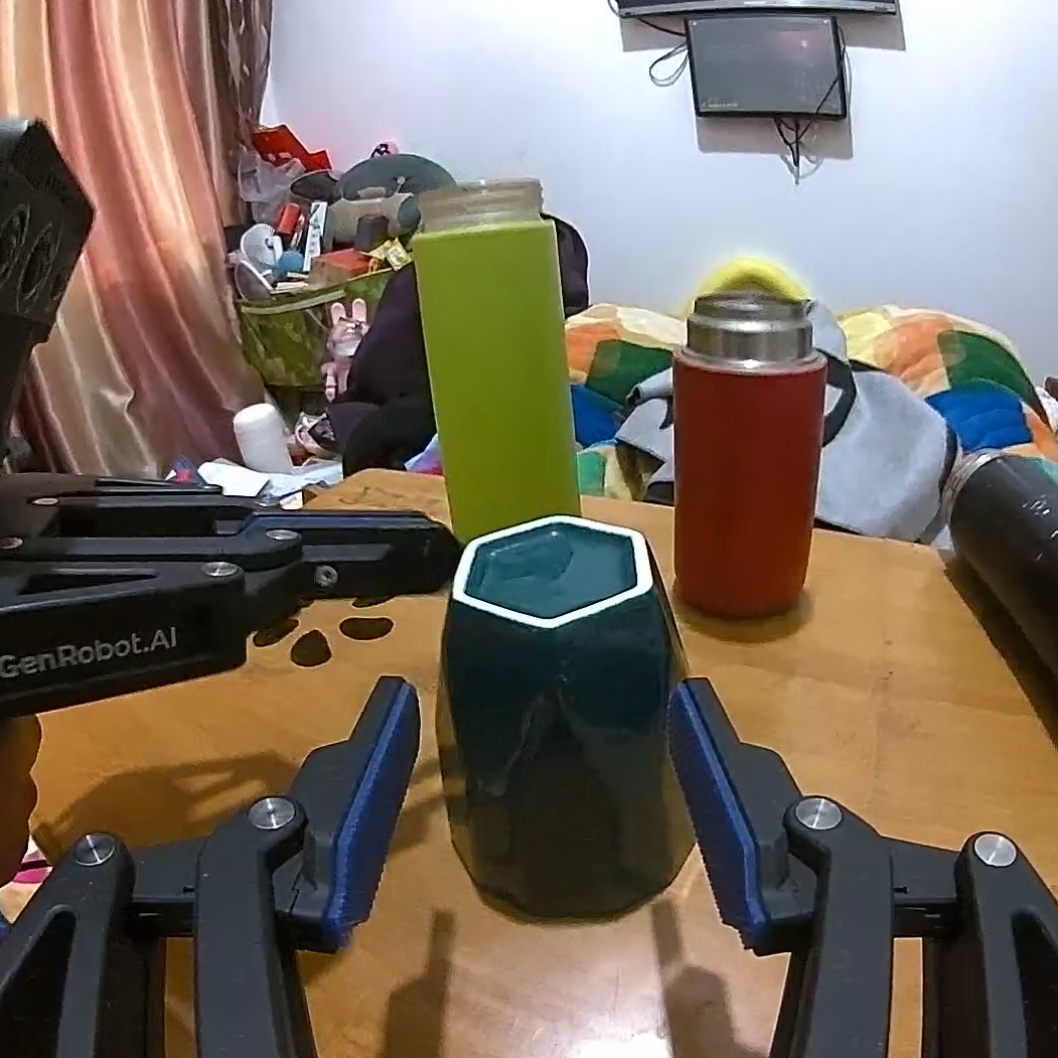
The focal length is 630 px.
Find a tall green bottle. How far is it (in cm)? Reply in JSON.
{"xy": [495, 375], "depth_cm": 25.3}
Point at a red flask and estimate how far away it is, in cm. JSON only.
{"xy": [746, 467], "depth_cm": 22.1}
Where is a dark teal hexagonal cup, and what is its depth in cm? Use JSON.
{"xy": [562, 728], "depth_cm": 12.0}
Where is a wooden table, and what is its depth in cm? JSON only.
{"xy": [902, 728], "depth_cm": 18.9}
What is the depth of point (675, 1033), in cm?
11.2
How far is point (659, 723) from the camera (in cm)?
12.9
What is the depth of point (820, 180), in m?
1.318
